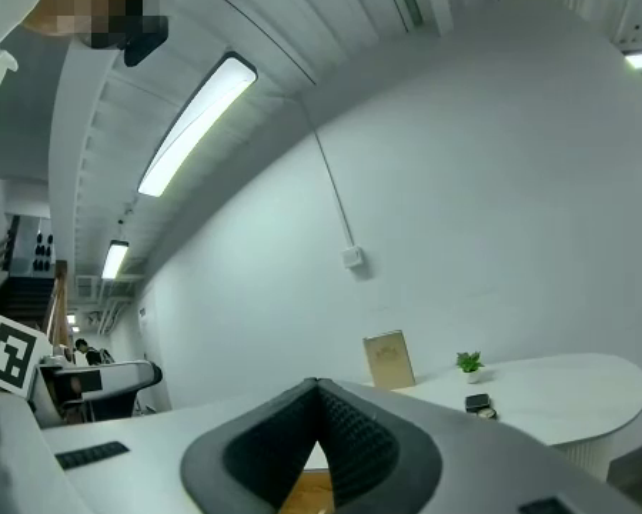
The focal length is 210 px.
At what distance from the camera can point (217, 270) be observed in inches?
70.46

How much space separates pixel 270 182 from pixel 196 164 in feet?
3.240

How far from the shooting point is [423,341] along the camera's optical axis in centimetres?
85.3

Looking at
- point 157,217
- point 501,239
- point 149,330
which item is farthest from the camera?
point 149,330

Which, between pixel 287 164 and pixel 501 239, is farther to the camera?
pixel 287 164

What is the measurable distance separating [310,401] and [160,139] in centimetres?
217.9

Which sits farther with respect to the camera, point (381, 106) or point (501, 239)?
point (381, 106)

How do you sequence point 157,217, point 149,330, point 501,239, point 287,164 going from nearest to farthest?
1. point 501,239
2. point 287,164
3. point 157,217
4. point 149,330

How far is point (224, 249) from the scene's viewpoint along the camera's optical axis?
5.750 ft

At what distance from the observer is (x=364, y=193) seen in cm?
110.1

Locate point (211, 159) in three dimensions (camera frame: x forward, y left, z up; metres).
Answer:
(1.869, 1.037, 0.953)

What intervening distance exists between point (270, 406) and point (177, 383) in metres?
3.239

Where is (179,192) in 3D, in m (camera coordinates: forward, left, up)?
(2.137, 1.583, 0.754)

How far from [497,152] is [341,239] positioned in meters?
0.861

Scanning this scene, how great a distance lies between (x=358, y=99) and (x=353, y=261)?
1.027 m

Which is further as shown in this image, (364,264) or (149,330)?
(149,330)

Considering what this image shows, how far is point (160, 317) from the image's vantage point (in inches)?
103.81

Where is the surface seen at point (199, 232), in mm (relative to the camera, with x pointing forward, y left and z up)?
(2088, 1276, 279)

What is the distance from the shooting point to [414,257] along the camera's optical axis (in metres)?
0.928

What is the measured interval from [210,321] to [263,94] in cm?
195.2

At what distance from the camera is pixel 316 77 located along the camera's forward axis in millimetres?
1370

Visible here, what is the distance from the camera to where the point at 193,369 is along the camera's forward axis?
1972 mm

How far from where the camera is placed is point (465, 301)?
0.784 metres
